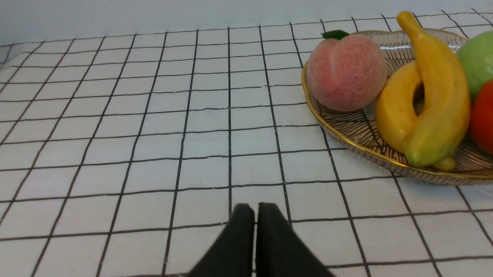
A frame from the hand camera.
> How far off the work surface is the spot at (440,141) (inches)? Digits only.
1.9
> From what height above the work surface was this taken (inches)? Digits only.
9.3
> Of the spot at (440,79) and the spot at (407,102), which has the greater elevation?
spot at (440,79)
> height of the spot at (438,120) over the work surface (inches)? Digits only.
2.2
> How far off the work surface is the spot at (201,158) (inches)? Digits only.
0.0
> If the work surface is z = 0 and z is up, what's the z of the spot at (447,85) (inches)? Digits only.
2.5
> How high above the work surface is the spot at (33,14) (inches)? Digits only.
1.5
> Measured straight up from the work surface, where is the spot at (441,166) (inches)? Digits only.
1.0
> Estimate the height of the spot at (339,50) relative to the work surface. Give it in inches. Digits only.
2.9
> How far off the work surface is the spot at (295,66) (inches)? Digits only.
0.0
